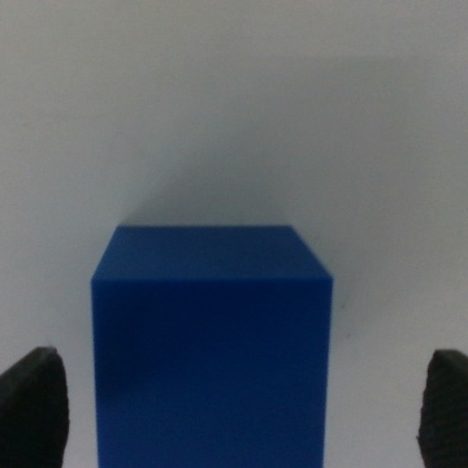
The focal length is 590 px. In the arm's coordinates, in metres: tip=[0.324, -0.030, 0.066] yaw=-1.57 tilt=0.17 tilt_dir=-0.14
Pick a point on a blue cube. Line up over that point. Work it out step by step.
Blue cube: at (212, 293)
Going straight down, the gripper lands at: (241, 353)
Error right in the image ≈ -0.007 m
Error up in the image ≈ 0.016 m
Image right, in the arm's axes = (cos(yaw), sin(yaw)) = (cos(-1.57), sin(-1.57)) = (0.001, -1.000)
Image up, in the arm's axes = (-sin(yaw), cos(yaw)) = (1.000, 0.001)
Move = error right * image right + error up * image up = -0.007 * (0.001, -1.000) + 0.016 * (1.000, 0.001) = (0.016, 0.007) m
Goal = tip + move = (0.324, -0.030) + (0.016, 0.007) = (0.340, -0.023) m
Length of the move = sqrt(0.016^2 + 0.007^2) = 0.017 m
Lined up to begin with (within 0.02 m)? 0.017 < 0.02, so yes
